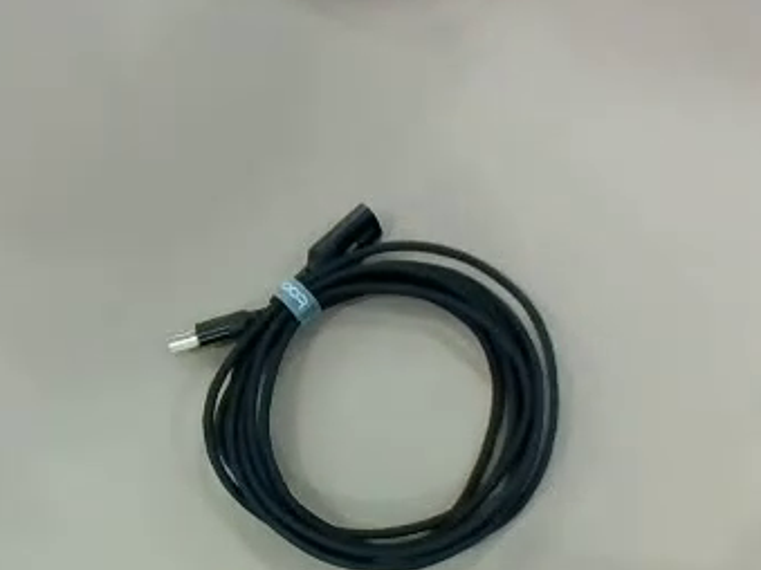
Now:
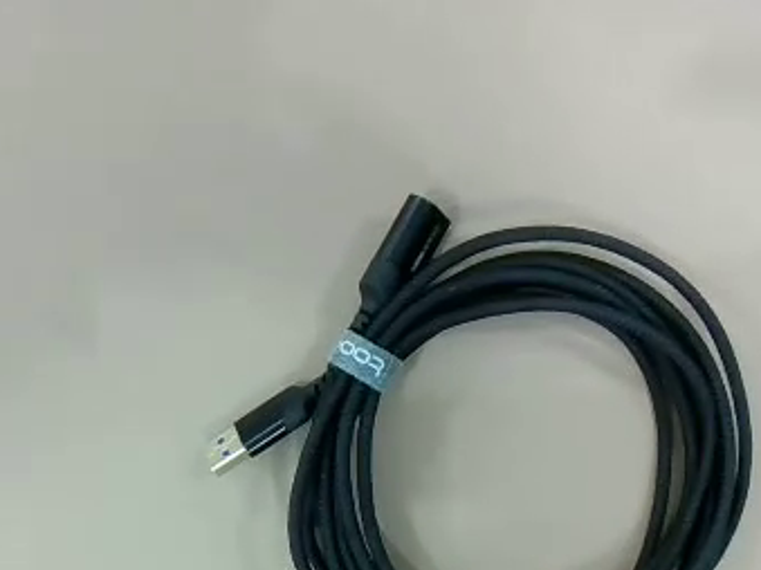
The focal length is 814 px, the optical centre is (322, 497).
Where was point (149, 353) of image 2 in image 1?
[155, 264]
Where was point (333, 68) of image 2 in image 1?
[338, 116]
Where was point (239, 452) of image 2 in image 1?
[191, 339]
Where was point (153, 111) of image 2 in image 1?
[213, 111]
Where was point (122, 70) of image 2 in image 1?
[202, 80]
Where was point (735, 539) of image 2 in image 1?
[536, 508]
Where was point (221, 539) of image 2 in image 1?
[158, 403]
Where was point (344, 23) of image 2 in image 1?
[355, 90]
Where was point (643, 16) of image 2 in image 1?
[559, 132]
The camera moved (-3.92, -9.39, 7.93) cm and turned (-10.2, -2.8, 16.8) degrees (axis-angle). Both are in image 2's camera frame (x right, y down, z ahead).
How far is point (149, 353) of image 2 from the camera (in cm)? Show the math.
Match in image 1: (155, 264)
Lens distortion: too large to triangulate
Estimated depth ≈ 25.0 cm
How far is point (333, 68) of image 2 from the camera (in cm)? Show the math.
Match in image 1: (338, 116)
Lens distortion: too large to triangulate
Estimated depth ≈ 22.6 cm
